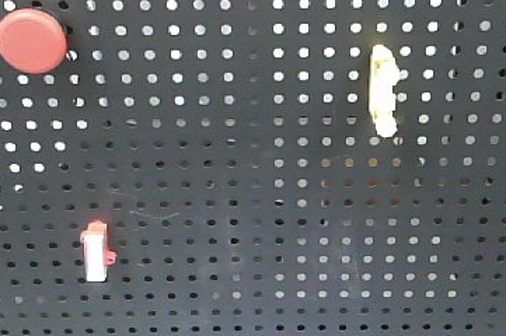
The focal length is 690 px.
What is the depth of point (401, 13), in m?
0.416
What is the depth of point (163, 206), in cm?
47.4
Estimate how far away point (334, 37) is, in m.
0.424
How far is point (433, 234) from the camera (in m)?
0.483
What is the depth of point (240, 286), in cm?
50.5
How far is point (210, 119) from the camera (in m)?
0.447
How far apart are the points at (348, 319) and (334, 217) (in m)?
0.093
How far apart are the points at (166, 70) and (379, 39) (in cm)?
13.3
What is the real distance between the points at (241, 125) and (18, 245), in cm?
18.4
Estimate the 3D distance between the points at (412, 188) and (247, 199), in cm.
11.3
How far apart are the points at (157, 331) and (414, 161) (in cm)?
23.3
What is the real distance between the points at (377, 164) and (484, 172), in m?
0.073
